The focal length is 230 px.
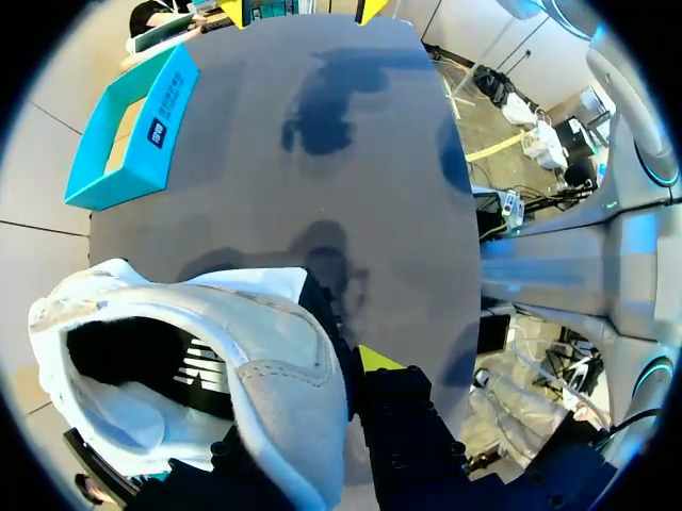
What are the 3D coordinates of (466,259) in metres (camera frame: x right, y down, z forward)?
(0.252, -0.003, 0.397)

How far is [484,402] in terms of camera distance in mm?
1003

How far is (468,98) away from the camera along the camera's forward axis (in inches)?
49.99

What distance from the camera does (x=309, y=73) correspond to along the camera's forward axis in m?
0.38

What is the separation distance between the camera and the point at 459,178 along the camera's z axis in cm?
40.1

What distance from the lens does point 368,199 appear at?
384 mm

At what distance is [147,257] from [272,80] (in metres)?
0.48

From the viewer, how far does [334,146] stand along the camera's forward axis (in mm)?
382

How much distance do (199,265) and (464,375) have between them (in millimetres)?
581

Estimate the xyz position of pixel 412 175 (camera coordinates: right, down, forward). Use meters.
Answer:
(0.141, -0.164, 0.392)

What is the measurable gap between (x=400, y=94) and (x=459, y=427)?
2.678ft

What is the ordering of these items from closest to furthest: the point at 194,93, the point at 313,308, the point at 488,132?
the point at 313,308 < the point at 194,93 < the point at 488,132

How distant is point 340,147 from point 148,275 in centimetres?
46.8

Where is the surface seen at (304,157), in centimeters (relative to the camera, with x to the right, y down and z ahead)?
(-6.4, -19.0, 37.7)

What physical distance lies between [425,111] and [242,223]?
1.501 ft

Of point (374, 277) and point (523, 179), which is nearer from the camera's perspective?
point (374, 277)

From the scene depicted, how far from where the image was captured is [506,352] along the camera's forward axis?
123.1 centimetres

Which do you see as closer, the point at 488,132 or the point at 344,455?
the point at 344,455

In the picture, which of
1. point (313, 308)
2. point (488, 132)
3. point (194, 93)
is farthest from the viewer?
point (488, 132)

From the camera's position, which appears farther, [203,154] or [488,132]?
[488,132]

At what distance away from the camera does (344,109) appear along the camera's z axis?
0.39m

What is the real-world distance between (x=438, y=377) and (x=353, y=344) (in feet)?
0.66

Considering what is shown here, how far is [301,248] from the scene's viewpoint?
373 millimetres
